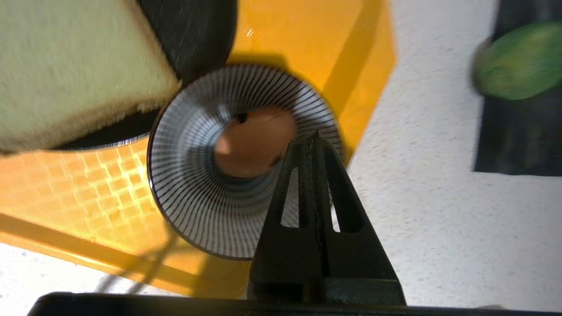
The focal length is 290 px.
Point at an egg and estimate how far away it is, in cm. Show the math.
Pixel: (254, 140)
Endpoints: (224, 174), (283, 109)
Apparent size = sqrt((283 - 224)**2 + (174 - 109)**2) = 88 px
True size ~ 5.6 cm
Distance = focal length * true size / apparent size = 290 * 5.6 / 88 = 18.5 cm
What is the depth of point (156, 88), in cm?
15.9
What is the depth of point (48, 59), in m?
0.15
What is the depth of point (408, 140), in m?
0.26
